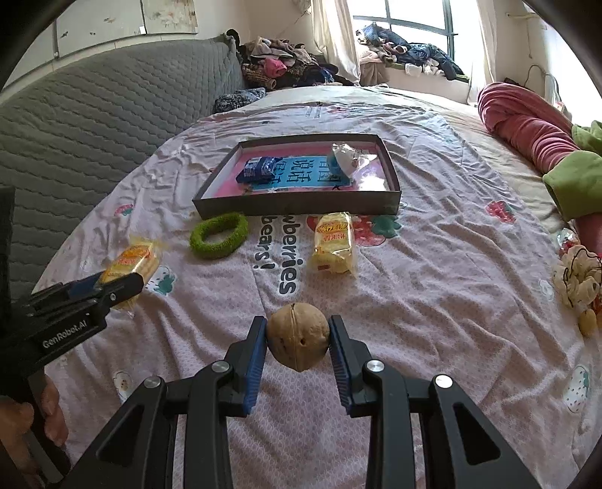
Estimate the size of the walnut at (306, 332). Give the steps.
Actual span ≈ 3.1 cm
Opposite edges: (269, 349), (327, 323)
Apparent span = √((327 − 269)² + (349 − 323)²) = 64 px
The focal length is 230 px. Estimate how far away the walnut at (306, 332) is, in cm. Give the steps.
Depth = focal length × actual span / apparent span = 230 × 3.1 / 64 = 11.1 cm
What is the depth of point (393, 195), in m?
0.270
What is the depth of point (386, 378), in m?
0.068
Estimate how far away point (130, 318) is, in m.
0.217
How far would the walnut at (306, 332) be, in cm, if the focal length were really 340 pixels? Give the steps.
Depth = focal length × actual span / apparent span = 340 × 3.1 / 64 = 16.5 cm
